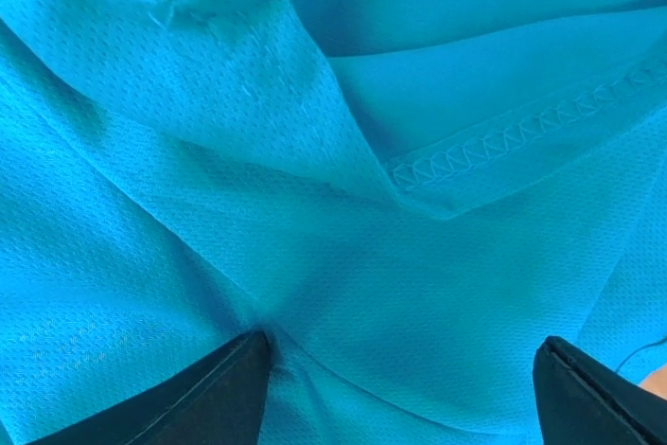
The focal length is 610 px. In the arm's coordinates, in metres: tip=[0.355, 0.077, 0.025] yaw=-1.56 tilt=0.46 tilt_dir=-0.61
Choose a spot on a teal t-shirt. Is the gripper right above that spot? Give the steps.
Teal t-shirt: pixel (418, 153)
Spot straight below the gripper: (396, 345)
Offset right in the image ≈ 0.007 m
Offset up in the image ≈ 0.046 m
Image right, in the arm's axes = (cos(yaw), sin(yaw)) = (cos(-1.56), sin(-1.56)) = (0.011, -1.000)
Image up, in the arm's axes = (-sin(yaw), cos(yaw)) = (1.000, 0.011)
Move = offset right × image right + offset up × image up = 0.007 × (0.011, -1.000) + 0.046 × (1.000, 0.011) = (0.046, -0.006) m
New position = tip + move = (0.355, 0.077) + (0.046, -0.006) = (0.401, 0.071) m
Distance to move = √(0.046² + (-0.006)²) = 0.046 m
Lined up (within 0.02 m)? 0.046 ≥ 0.02, so no
